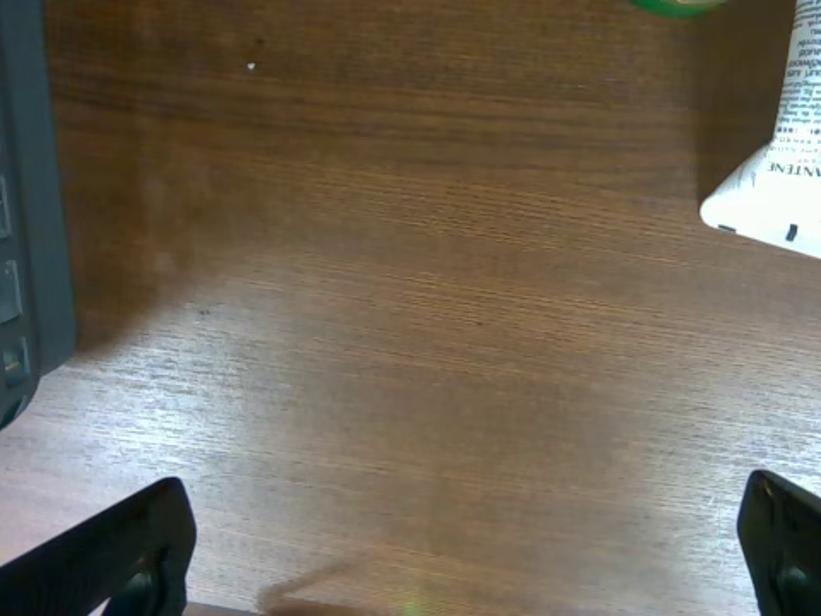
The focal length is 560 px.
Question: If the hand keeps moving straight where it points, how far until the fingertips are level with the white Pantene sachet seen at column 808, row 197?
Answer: Around 13.1 cm forward.

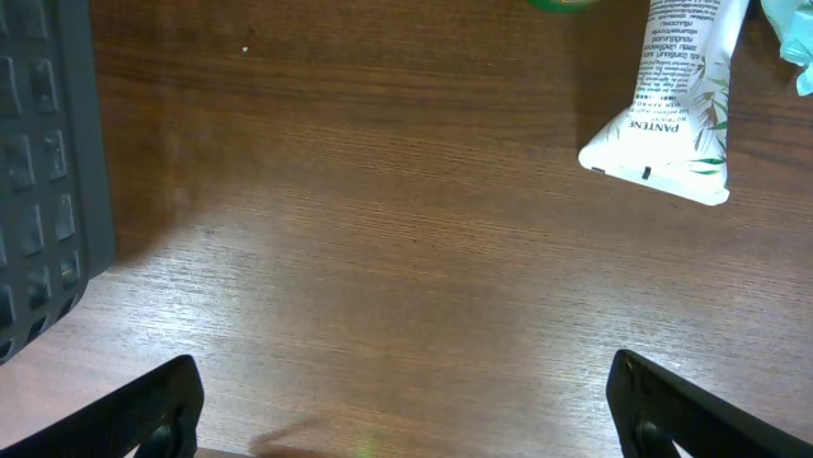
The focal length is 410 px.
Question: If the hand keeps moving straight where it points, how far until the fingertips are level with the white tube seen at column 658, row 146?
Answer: Around 13.1 cm forward.

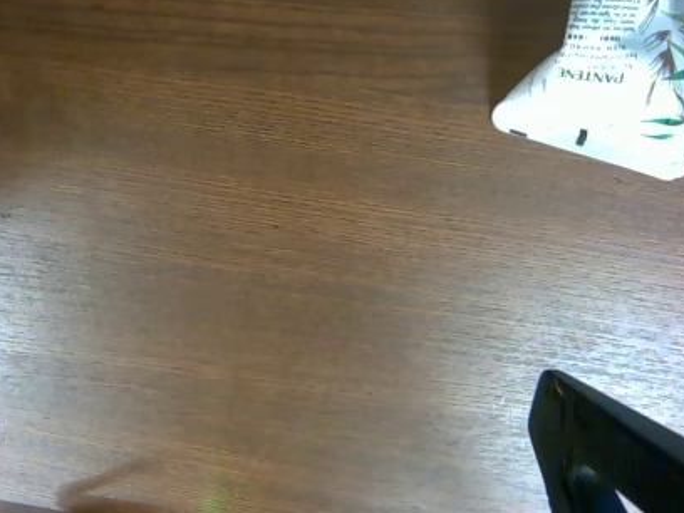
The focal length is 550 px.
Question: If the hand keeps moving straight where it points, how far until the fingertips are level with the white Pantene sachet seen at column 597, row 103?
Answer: Around 13.1 cm forward.

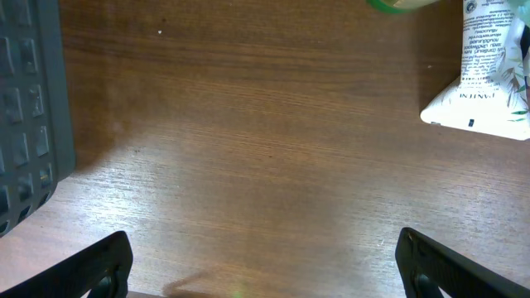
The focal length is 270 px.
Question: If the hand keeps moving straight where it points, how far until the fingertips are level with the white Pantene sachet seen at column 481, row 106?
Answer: Around 12.4 cm forward.

